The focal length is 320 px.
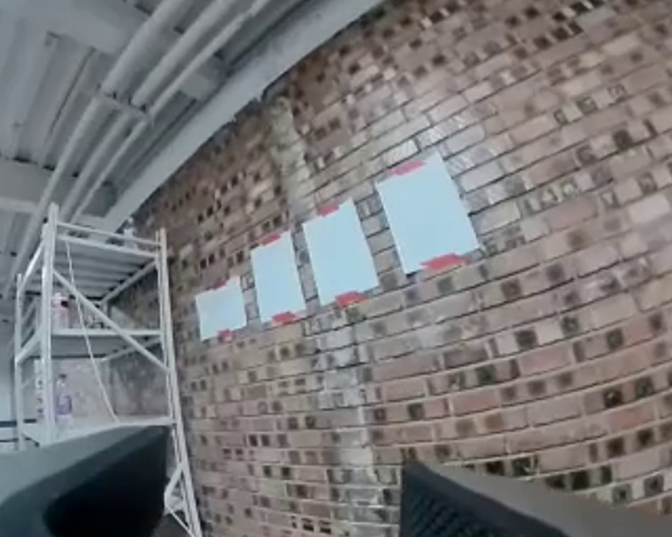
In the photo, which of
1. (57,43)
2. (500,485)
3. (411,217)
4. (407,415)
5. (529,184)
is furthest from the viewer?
(57,43)

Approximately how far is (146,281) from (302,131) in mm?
1245

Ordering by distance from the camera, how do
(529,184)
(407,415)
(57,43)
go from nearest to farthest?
1. (529,184)
2. (407,415)
3. (57,43)

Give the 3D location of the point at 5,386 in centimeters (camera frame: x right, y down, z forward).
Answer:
(-538.3, 198.4, 334.1)

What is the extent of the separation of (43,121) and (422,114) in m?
2.375

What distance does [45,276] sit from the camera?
946 millimetres

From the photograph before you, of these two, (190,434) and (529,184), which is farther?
(190,434)

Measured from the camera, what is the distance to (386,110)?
1.014 m

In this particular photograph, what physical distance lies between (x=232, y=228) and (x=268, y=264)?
283 mm

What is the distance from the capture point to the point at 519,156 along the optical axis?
0.796 m

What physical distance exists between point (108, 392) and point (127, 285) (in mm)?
830

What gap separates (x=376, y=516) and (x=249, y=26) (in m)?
2.265

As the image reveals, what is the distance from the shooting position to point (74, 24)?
2.992ft

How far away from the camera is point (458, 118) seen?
35.02 inches

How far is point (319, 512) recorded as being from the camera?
35.46 inches

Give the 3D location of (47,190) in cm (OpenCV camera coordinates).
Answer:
(-194.5, -56.8, 160.7)

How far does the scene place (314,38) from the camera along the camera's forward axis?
48.14 inches

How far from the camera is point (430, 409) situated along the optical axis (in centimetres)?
81.3

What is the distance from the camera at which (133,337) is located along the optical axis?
1329 mm

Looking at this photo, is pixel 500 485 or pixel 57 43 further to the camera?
pixel 57 43

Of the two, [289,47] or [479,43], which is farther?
[289,47]

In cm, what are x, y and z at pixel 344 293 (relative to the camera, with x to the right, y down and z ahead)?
(2.7, 7.8, 99.8)

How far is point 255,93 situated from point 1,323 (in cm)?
603.1
